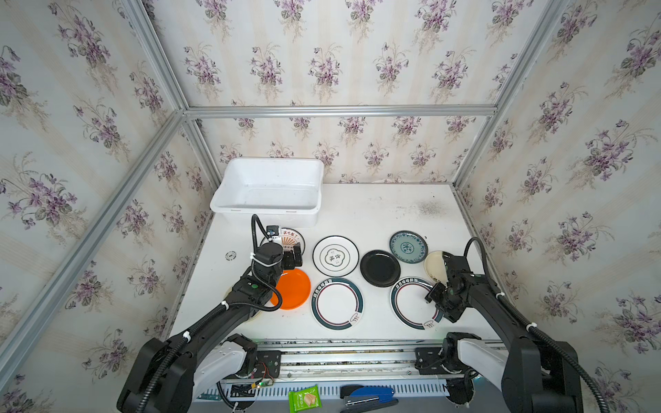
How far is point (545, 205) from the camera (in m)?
0.80
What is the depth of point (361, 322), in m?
0.82
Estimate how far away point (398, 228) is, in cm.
107.7
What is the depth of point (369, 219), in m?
1.12
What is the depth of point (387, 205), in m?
1.16
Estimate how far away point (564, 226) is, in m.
0.74
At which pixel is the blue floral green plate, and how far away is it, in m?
(409, 247), 1.011 m
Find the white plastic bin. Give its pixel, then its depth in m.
(284, 192), 1.198 m
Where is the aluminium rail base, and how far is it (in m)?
(332, 366), 0.752 m
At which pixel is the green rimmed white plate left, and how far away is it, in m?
(337, 304), 0.855 m
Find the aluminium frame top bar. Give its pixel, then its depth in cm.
(484, 108), 99.1 cm
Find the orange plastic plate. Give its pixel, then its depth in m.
(293, 284), 0.899 m
